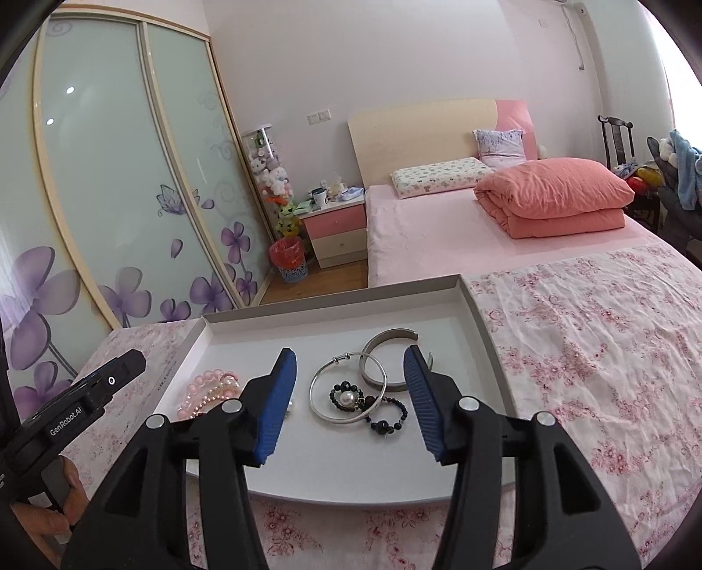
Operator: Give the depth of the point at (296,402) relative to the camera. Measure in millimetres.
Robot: Estimated at 220 mm.
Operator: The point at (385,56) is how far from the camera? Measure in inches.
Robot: Depth: 58.4 in.
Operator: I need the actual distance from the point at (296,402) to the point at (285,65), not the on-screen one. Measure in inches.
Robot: It's about 90.1 in.
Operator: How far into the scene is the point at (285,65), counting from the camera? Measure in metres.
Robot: That's 1.546 m.
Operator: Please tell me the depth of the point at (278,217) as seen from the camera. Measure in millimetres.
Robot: Somewhere near 2045 mm.
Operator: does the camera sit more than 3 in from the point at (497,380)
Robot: Yes.
